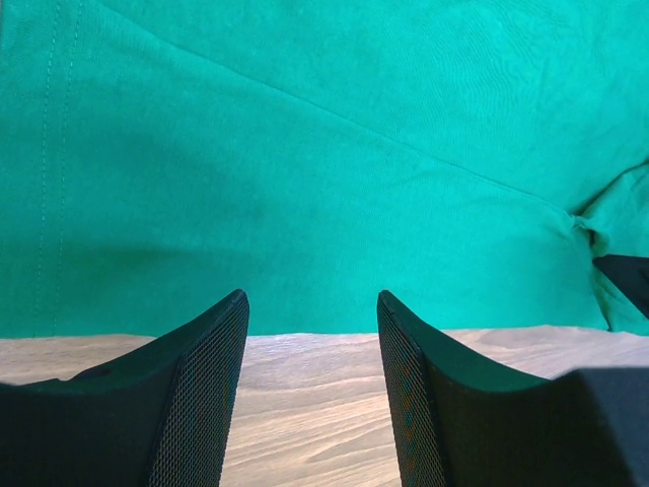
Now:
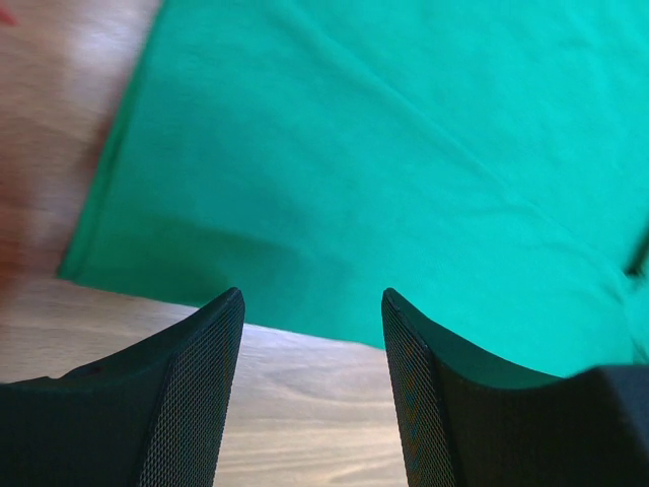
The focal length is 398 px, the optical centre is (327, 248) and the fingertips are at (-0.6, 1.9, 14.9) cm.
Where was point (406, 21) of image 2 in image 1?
[267, 16]
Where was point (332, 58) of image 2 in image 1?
[194, 70]
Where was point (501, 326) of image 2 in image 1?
[446, 287]
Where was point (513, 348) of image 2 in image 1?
[464, 305]
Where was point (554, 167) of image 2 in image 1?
[465, 124]
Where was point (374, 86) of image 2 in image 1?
[248, 87]
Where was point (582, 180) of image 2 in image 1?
[500, 130]
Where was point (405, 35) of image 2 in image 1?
[269, 29]
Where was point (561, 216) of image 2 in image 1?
[485, 170]
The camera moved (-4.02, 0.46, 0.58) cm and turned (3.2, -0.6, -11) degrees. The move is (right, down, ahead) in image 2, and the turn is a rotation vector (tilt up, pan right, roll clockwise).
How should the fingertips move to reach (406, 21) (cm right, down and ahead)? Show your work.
Same point in image 1: (267, 16)
Lens distortion: small
With the camera's turn undone = (267, 16) rotated by (-3.2, 0.6, 11) degrees = (315, 38)
Disparity in x = 315 - 406 = -91 px
Pixels from centre = 315 - 327 = -12 px
Depth = (focal length * move right - pixels from centre * move ahead) / disparity = (398 * (-4.02) - (-12) * 0.58) / (-91) = (-1599.96 - (-6.96)) / (-91) = -1593 / (-91) = 17.5 cm
Right of the camera = (x - centre x) * depth / focal length = (406 - 327) * 17.5 / 398 = 3.5 cm
Down from the camera = (y - centre y) * depth / focal length = (21 - 248) * 17.5 / 398 = -10.0 cm
Offset = (right, down, depth) - fingertips = (3.5, -10.0, 17.5) - (-0.6, 1.9, 14.9) = (4.1, -11.9, 2.6) cm
Would the fingertips close on that exact spot? no
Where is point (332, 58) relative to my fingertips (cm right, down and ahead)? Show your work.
Same point in image 1: (194, 70)
Lens distortion: small
With the camera's turn undone = (194, 70) rotated by (-3.2, 0.6, 11) degrees = (235, 76)
Disparity in x = 235 - 332 = -97 px
Pixels from centre = 235 - 327 = -92 px
Depth = (focal length * move right - pixels from centre * move ahead) / disparity = (398 * (-4.02) - (-92) * 0.58) / (-97) = (-1599.96 - (-53.36)) / (-97) = -1546.6 / (-97) = 15.9 cm
Right of the camera = (x - centre x) * depth / focal length = (332 - 327) * 15.9 / 398 = 0.2 cm
Down from the camera = (y - centre y) * depth / focal length = (58 - 248) * 15.9 / 398 = -7.6 cm
Offset = (right, down, depth) - fingertips = (0.2, -7.6, 15.9) - (-0.6, 1.9, 14.9) = (0.8, -9.5, 1.0) cm
Would the fingertips close on that exact spot? no
